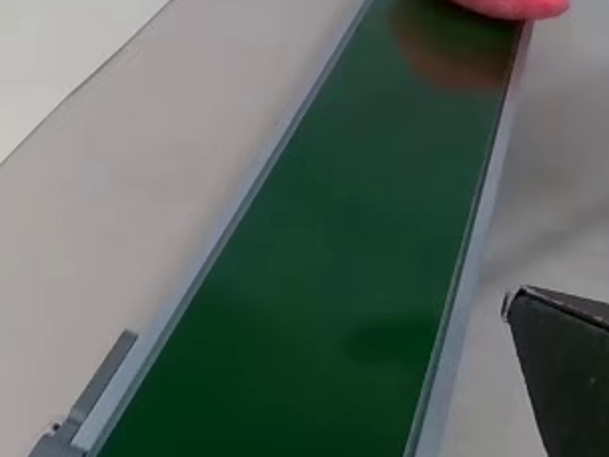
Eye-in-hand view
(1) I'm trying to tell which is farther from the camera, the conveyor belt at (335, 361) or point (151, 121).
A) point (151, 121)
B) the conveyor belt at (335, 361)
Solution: A
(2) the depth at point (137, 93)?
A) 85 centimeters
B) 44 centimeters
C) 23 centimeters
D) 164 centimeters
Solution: B
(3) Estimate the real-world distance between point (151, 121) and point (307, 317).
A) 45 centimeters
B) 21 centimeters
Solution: B
